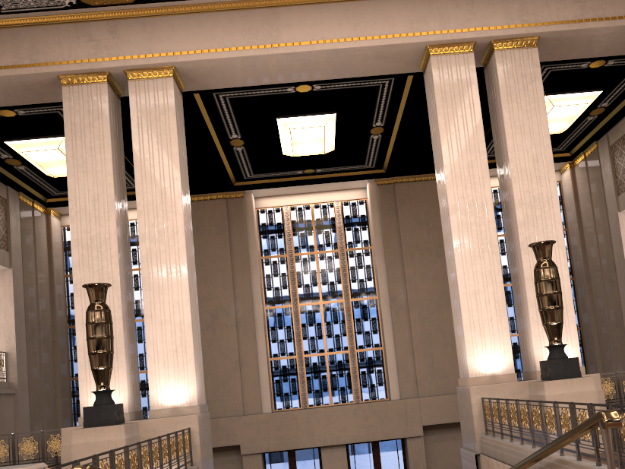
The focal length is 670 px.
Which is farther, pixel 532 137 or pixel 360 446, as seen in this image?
pixel 360 446

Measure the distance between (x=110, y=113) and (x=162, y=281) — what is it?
9.21 ft

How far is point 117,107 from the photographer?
1132 centimetres

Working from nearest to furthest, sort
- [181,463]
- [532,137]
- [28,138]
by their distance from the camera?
[181,463] → [532,137] → [28,138]

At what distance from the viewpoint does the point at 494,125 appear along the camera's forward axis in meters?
11.2

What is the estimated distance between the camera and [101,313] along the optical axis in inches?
342

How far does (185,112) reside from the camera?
41.3 feet

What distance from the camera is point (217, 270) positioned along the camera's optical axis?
17.0 m

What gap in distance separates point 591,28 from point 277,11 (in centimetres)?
495

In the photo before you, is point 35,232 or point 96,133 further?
point 35,232

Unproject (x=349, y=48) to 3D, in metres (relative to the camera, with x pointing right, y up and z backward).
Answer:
(0.59, 2.87, -10.82)

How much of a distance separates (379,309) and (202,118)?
708cm

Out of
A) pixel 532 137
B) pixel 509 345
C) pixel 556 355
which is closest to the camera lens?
pixel 556 355

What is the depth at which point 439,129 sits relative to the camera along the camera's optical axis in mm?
10663

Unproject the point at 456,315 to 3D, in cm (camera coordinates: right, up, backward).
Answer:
(226, -126, -1039)

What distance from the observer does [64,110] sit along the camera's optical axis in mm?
10811

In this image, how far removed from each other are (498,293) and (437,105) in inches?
123

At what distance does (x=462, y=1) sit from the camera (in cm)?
1095

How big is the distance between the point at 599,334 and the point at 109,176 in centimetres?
1232

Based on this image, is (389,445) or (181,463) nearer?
(181,463)

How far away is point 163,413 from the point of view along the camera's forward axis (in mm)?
9711

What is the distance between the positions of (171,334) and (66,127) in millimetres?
3620

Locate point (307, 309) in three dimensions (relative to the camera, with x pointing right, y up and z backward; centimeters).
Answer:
(-14, -196, -1740)
